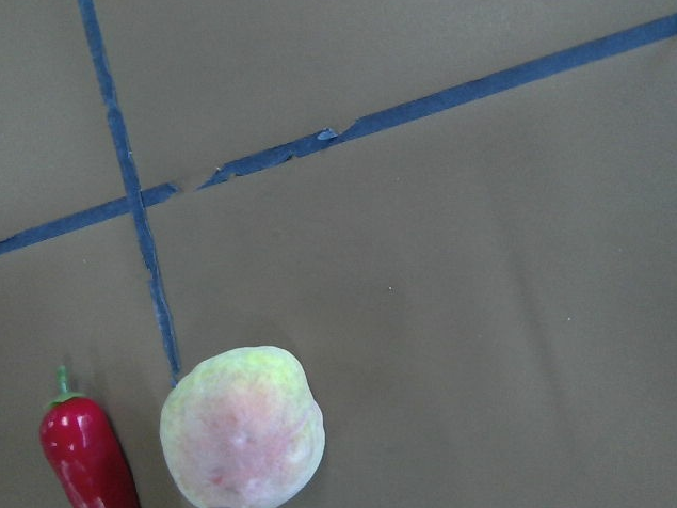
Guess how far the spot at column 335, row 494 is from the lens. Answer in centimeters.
27.1 cm
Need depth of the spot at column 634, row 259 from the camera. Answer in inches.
9.4 in
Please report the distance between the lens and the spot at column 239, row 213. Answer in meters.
0.281 m
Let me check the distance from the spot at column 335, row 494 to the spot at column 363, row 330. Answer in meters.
0.092 m
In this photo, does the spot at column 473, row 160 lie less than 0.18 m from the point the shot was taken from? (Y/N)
N
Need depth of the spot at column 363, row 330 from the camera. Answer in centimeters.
26.7 cm
